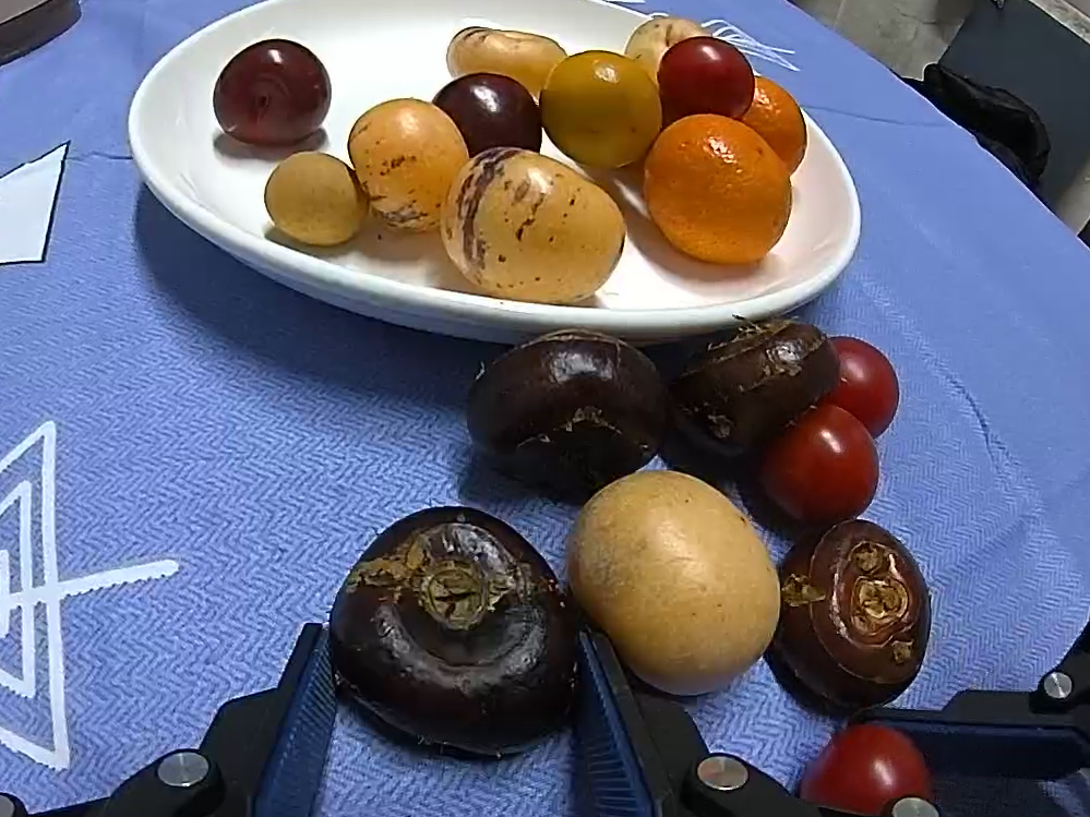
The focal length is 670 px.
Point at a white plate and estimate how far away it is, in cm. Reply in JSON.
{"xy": [376, 34], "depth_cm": 26.2}
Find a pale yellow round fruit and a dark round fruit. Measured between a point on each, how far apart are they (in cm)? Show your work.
Pale yellow round fruit: pixel (673, 576), depth ≈ 10.8 cm
Dark round fruit: pixel (455, 625), depth ≈ 11.2 cm
Difference in the image plane ≈ 3.8 cm
Depth difference = 11.2 - 10.8 = 0.4 cm
Straight-line distance = √(difference in the image plane² + depth difference²) = √(3.8² + 0.4²) = 3.8 cm
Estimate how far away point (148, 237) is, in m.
0.20
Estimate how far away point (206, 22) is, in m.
0.32
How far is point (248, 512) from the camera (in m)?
0.14
